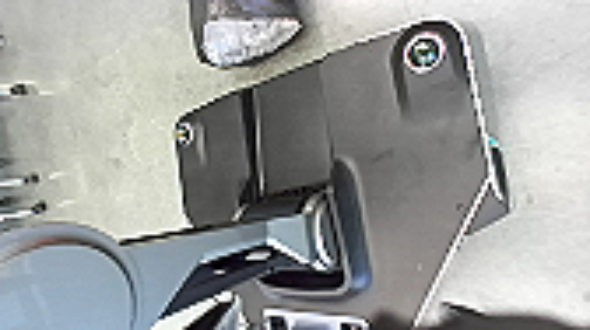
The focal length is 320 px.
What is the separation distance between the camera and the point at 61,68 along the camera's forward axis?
1.506 m

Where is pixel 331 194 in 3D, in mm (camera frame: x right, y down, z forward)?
(59, 47, 502)

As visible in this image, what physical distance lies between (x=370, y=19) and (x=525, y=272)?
2.134 ft

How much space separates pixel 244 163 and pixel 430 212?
372 mm

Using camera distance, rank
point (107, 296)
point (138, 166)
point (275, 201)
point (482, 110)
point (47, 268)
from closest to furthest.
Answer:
point (47, 268) < point (107, 296) < point (482, 110) < point (275, 201) < point (138, 166)

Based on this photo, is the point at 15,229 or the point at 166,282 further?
the point at 166,282

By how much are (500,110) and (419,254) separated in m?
0.386

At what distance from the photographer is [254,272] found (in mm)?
396

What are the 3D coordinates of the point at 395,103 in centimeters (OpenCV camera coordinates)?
(15.5, -9.5, 48.9)

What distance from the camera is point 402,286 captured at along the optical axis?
48.2cm

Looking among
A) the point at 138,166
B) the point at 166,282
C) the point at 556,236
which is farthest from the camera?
the point at 138,166

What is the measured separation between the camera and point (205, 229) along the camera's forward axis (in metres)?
0.323

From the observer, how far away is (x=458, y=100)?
441 millimetres

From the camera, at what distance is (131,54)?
4.020 feet

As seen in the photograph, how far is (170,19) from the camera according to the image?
1090 millimetres

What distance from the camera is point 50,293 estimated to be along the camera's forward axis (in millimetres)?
190

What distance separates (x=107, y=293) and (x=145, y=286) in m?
0.031

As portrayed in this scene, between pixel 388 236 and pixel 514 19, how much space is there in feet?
1.661

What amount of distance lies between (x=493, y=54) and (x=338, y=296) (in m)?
0.567

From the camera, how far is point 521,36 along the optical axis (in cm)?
61.8

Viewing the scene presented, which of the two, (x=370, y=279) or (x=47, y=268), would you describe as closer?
(x=47, y=268)

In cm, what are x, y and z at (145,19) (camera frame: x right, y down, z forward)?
(-54.1, -53.3, 115.5)

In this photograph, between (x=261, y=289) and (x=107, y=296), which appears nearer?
(x=107, y=296)
